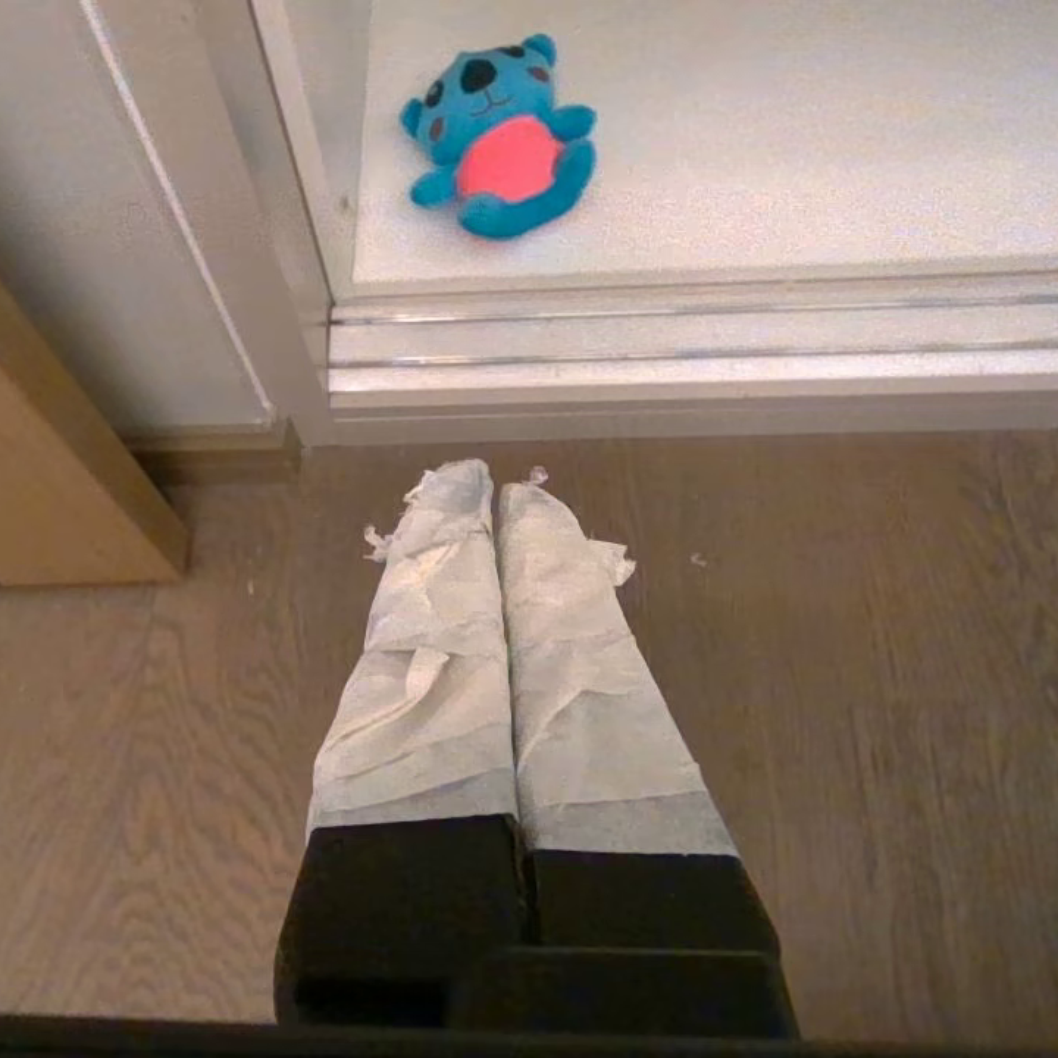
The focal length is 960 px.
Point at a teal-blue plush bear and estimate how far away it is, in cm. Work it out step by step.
Pixel: (506, 144)
Endpoints: (431, 159), (594, 118)
Span in pixels = √((594 - 431)² + (159 - 118)²) = 168 px
Real span ≈ 12.7 cm
Distance = focal length × real span / span in pixels = 960 × 12.7 / 168 = 72.6 cm
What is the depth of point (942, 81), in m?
0.778
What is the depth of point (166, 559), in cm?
70.5
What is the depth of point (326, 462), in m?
0.788
